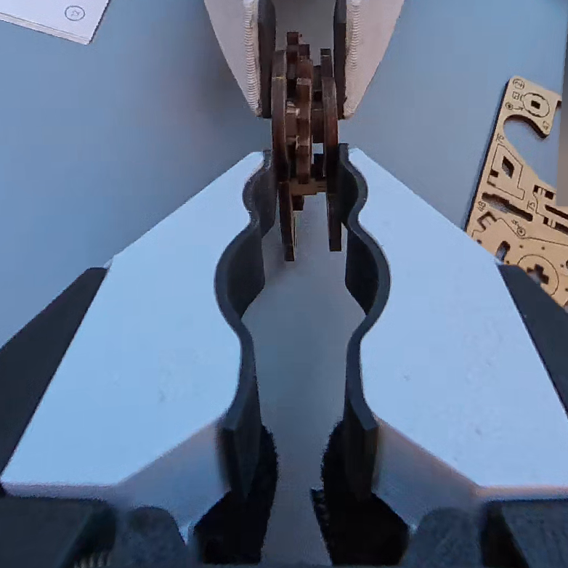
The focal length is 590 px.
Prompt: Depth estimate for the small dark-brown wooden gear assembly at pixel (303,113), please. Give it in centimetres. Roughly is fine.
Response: 14 cm from the camera.

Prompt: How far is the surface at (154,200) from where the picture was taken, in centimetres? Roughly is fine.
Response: Roughly 18 cm from the viewpoint.

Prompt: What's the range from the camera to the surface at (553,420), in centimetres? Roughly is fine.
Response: Roughly 7 cm.

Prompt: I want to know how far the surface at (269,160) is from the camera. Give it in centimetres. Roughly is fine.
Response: Maybe 12 cm.

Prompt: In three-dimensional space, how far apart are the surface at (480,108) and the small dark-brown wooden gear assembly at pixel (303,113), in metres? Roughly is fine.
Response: It comes to 0.11 m.

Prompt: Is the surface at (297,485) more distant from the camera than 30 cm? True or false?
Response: False.

